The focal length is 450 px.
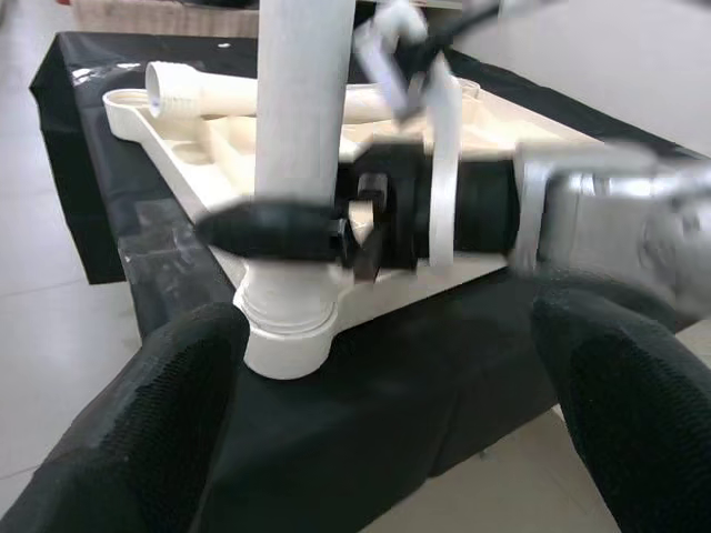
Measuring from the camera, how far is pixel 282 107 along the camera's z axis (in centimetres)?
17.9

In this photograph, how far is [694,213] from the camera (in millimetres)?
166

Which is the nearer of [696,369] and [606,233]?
[696,369]

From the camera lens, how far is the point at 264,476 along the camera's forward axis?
8.72 inches

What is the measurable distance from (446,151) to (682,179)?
90 mm

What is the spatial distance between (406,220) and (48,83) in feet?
2.511

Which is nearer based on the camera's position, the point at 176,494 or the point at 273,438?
the point at 176,494

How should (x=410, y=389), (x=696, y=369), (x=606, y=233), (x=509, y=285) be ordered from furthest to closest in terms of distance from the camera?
(x=509, y=285)
(x=410, y=389)
(x=606, y=233)
(x=696, y=369)

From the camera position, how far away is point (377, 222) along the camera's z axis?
210mm

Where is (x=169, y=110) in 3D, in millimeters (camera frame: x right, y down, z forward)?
(-162, -134, 387)

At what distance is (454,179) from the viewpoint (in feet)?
0.639

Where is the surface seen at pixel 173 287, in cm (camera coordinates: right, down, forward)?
(-11.5, 1.2, 28.1)

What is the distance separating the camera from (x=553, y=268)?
0.671 ft

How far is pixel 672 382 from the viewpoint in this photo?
0.065 meters

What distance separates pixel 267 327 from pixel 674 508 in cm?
18.1

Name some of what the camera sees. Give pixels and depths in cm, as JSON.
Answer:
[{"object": "leg", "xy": [300, 110], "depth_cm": 17.9}]

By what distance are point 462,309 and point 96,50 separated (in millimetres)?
613

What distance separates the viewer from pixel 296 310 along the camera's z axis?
216 millimetres
